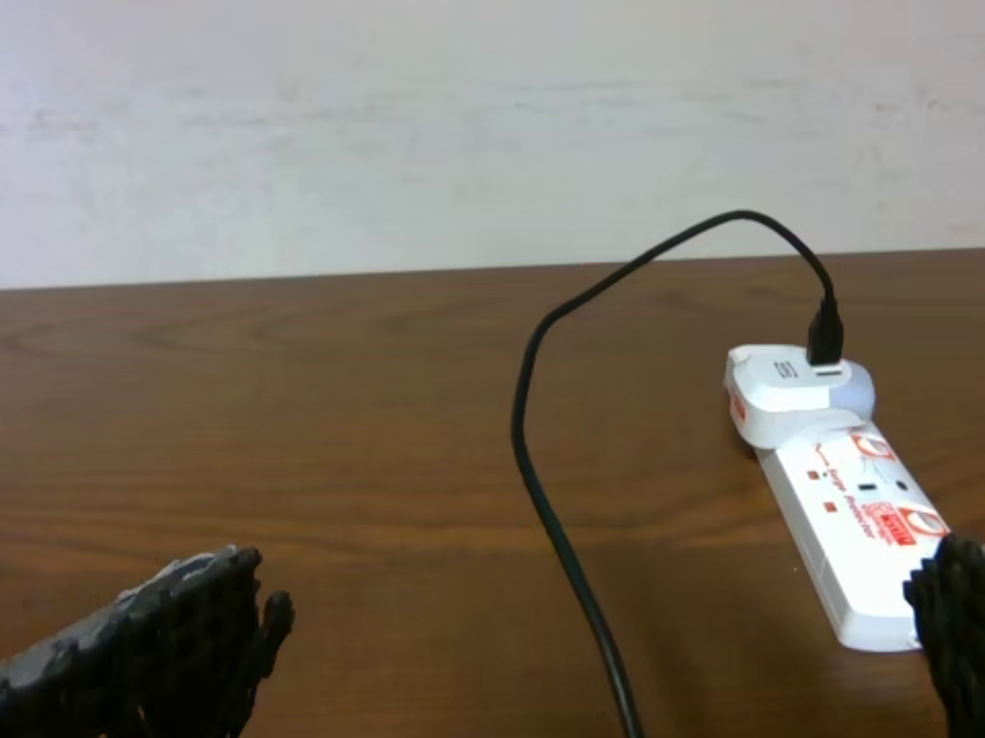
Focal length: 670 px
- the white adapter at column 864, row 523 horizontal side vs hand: right
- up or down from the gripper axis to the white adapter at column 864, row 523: down
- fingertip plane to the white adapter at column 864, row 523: 0.17 m
